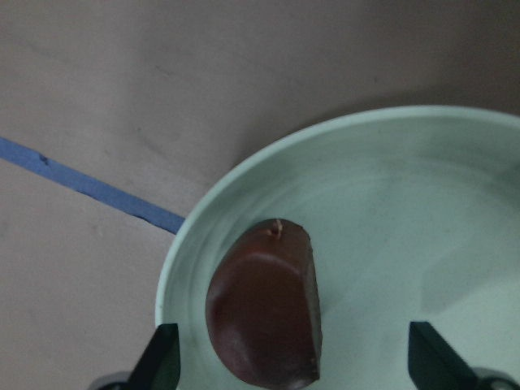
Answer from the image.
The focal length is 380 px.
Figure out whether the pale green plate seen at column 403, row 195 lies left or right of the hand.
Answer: right
